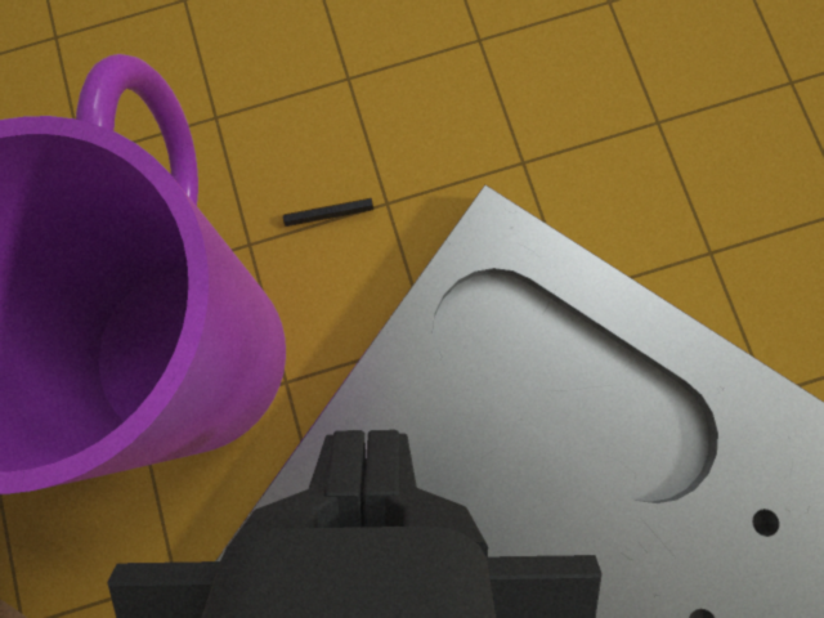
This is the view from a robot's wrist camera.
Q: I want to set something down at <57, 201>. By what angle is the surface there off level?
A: Approximately 87 degrees
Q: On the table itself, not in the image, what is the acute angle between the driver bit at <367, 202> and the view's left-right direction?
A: Approximately 11 degrees
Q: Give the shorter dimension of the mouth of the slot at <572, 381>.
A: Approximately 4.8 centimeters
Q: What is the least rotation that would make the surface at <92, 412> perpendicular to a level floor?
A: Approximately 3 degrees
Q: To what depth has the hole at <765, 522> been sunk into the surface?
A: Approximately 1.3 centimeters
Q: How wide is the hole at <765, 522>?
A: Approximately 0.9 centimeters
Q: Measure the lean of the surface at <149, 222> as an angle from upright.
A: Approximately 3 degrees
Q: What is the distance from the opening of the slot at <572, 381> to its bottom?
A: Approximately 0.8 centimeters
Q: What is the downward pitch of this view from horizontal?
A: Approximately 79 degrees
